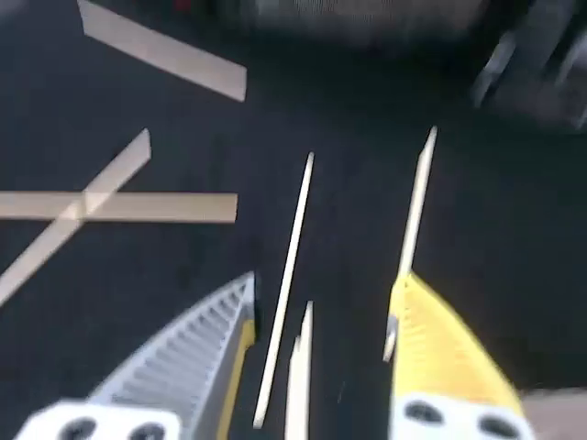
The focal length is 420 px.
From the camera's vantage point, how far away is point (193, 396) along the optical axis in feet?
0.272

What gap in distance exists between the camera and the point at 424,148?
379 mm

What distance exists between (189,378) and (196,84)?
0.356 m

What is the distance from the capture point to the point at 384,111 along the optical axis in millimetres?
399

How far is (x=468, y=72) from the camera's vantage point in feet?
1.678

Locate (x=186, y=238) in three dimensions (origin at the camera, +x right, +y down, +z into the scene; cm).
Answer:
(-7.3, 1.8, 31.4)

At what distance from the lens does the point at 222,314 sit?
4.38 inches

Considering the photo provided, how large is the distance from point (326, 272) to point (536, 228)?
18.2cm

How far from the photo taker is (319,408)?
0.262 meters

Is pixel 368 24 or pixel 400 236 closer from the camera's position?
pixel 400 236

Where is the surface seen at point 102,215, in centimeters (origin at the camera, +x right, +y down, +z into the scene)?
(-13.8, 0.1, 31.9)

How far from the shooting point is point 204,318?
10.9 centimetres

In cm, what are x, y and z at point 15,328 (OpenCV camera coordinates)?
(-17.5, 7.4, 27.3)

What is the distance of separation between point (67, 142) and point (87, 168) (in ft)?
0.112

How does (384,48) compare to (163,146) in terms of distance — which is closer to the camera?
(163,146)

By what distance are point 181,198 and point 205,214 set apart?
0.025 meters

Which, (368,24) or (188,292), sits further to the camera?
(368,24)

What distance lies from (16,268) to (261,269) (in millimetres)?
171

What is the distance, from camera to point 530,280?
0.319 metres

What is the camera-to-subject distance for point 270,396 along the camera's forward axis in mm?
263

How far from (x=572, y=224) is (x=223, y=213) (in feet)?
0.953
